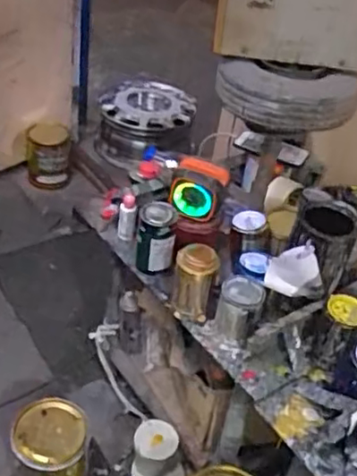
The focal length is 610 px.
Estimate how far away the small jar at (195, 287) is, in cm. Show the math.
Endpoints: (202, 243), (183, 317)
True size ≈ 14.1 cm
Apparent size = √((202 - 183)² + (317 - 243)²) = 76 px
Depth = focal length · true size / apparent size = 610 · 14.1 / 76 = 113.2 cm
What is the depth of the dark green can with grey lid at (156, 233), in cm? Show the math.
Endpoints: (158, 201), (152, 274)
True size ≈ 14.4 cm
Apparent size = √((158 - 152)² + (274 - 201)²) = 73 px
Depth = focal length · true size / apparent size = 610 · 14.4 / 73 = 120.3 cm
